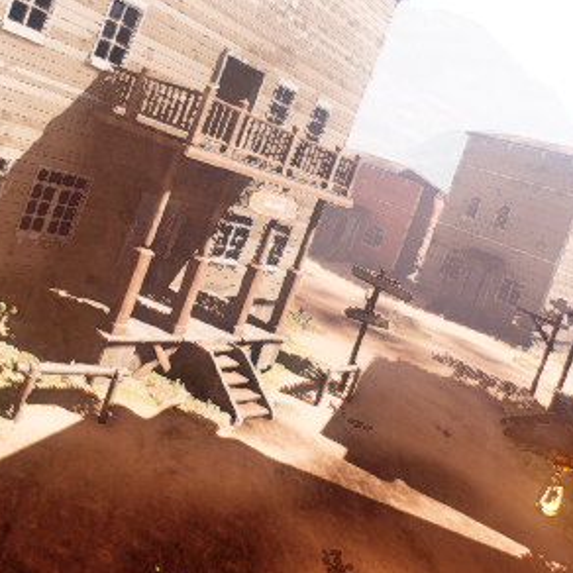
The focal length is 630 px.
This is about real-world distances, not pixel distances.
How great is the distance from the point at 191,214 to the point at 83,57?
17.7ft

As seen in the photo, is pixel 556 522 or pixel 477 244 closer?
pixel 556 522

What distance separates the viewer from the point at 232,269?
1859 cm

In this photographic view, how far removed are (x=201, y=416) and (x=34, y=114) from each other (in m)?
6.69

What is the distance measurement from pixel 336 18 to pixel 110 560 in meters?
15.0

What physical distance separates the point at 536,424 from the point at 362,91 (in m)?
11.3

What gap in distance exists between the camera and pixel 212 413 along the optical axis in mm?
12792

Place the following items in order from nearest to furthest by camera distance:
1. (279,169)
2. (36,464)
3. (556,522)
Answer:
(36,464) < (279,169) < (556,522)

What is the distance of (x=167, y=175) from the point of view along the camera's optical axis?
11.6m

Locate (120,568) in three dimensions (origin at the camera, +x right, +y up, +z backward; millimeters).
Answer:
(-1972, -3184, -8137)

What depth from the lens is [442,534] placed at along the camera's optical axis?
12287 mm

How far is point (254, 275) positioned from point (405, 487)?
524 centimetres

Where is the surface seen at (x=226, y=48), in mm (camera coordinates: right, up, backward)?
(-1492, 5972, -14825)

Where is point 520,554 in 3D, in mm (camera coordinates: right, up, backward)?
(4154, -4587, -12802)

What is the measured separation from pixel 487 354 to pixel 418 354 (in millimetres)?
7193

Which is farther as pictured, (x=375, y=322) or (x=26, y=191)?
(x=375, y=322)

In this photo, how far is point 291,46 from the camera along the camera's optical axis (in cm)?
1659

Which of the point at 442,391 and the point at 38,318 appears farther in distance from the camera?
the point at 442,391

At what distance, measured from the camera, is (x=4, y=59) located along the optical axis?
10.8 m

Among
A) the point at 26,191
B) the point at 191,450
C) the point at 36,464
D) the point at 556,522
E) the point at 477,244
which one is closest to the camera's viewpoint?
the point at 36,464

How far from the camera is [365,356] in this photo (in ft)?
73.0

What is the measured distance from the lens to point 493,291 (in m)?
38.8

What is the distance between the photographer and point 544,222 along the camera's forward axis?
36972 mm
